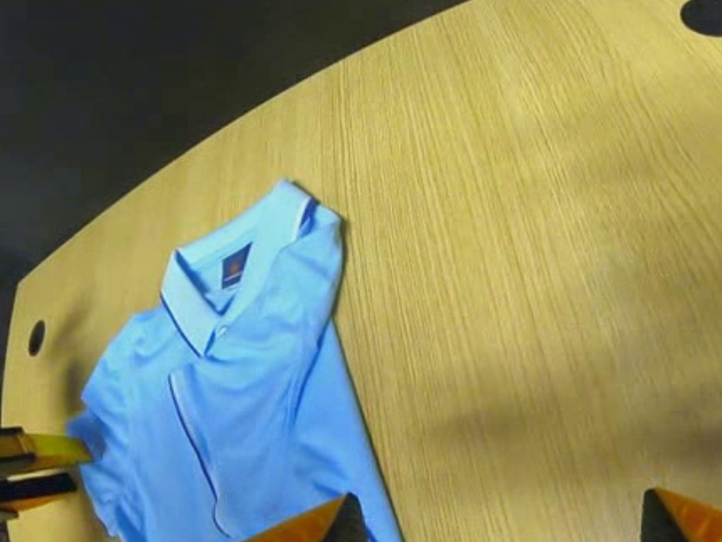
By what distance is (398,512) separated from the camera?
270 mm

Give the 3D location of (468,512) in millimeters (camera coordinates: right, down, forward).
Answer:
(49, 140, 246)

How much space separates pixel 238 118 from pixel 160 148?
100 millimetres

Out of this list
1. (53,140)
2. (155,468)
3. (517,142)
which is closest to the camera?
(517,142)

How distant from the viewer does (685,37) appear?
28.8cm

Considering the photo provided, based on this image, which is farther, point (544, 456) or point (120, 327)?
point (120, 327)

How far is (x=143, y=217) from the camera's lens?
0.58 m

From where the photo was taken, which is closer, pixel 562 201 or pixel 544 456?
pixel 544 456

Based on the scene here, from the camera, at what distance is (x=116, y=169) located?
583mm

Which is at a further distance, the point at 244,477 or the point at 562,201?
the point at 244,477

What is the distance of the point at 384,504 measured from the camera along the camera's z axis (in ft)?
0.89

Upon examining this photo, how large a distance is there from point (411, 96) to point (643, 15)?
0.19 m

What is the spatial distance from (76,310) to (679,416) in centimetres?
62.8

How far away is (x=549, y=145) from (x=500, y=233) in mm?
73

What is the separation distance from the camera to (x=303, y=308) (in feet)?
1.15

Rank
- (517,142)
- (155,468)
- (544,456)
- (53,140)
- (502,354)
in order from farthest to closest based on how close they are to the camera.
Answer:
1. (53,140)
2. (155,468)
3. (517,142)
4. (502,354)
5. (544,456)

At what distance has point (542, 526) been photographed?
0.22m

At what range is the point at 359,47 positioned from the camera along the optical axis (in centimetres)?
47.9

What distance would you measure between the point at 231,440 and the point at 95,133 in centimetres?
38.6

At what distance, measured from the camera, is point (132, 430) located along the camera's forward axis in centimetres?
43.7

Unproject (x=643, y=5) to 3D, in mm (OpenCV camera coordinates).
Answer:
(198, -230, 319)

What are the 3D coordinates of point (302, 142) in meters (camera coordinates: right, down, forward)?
(-0.055, -0.127, 0.464)

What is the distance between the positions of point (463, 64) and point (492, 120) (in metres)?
0.08
